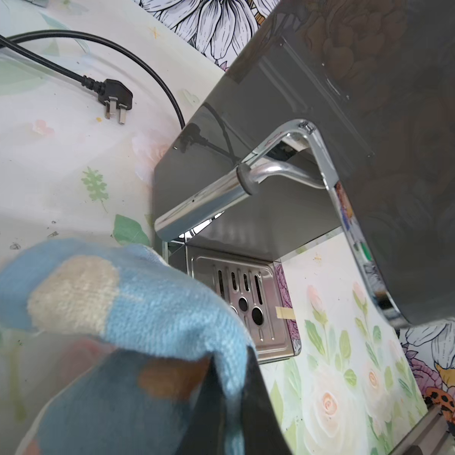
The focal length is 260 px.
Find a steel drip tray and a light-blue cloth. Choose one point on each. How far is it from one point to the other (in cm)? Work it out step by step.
Steel drip tray: pixel (242, 278), depth ≈ 27.0 cm
Light-blue cloth: pixel (168, 318), depth ≈ 8.2 cm
Difference across the image ≈ 4.0 cm
Depth difference = 27.0 − 8.2 = 18.8 cm
Straight-line distance = √(difference across the image² + depth difference²) = √(4.0² + 18.8²) = 19.2 cm
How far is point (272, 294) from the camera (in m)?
0.292
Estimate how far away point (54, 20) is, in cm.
31.0
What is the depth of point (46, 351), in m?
0.170
